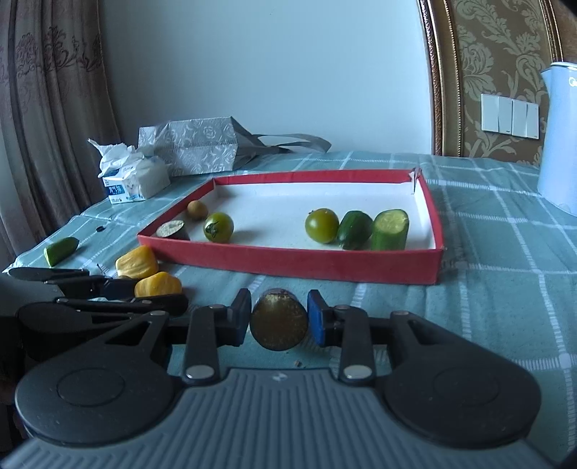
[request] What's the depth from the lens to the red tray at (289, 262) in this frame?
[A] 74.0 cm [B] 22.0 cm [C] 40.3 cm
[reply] B
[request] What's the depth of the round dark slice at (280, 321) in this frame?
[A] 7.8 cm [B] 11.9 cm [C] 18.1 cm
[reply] B
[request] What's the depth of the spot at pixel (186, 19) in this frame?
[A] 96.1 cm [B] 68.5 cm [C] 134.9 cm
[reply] B
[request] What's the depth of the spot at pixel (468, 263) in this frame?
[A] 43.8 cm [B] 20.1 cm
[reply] B
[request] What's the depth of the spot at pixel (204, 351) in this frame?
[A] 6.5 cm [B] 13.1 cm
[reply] A
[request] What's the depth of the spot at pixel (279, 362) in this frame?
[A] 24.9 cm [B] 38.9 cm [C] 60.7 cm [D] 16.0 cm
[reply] D
